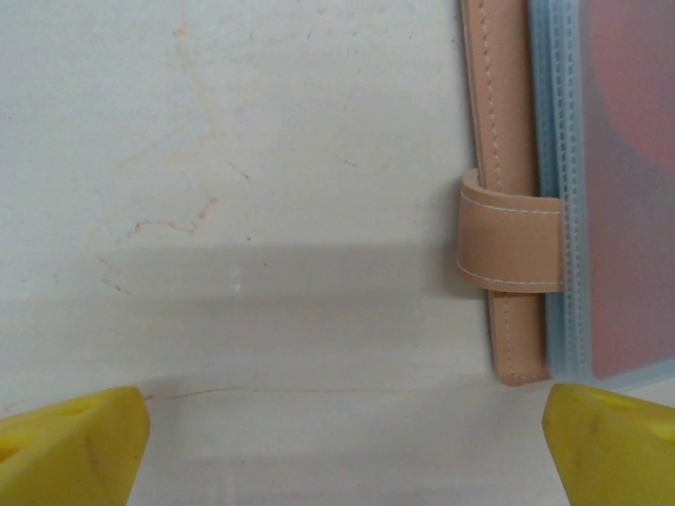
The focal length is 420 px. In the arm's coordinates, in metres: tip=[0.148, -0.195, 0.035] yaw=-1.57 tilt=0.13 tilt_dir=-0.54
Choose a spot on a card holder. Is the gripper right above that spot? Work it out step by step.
Card holder: at (504, 104)
Going straight down, the gripper lands at: (339, 355)
Offset right in the picture ≈ 0.034 m
Offset up in the picture ≈ 0.064 m
Picture right, in the arm's axes = (cos(yaw), sin(yaw)) = (cos(-1.57), sin(-1.57)) = (0.001, -1.000)
Picture up, in the arm's axes = (-sin(yaw), cos(yaw)) = (1.000, 0.001)
Move = offset right × picture right + offset up × picture up = 0.034 × (0.001, -1.000) + 0.064 × (1.000, 0.001) = (0.064, -0.034) m
Goal = tip + move = (0.148, -0.195) + (0.064, -0.034) = (0.212, -0.229) m
Distance to move = √(0.064² + (-0.034)²) = 0.072 m
Lined up (within 0.02 m)? 0.072 ≥ 0.02, so no
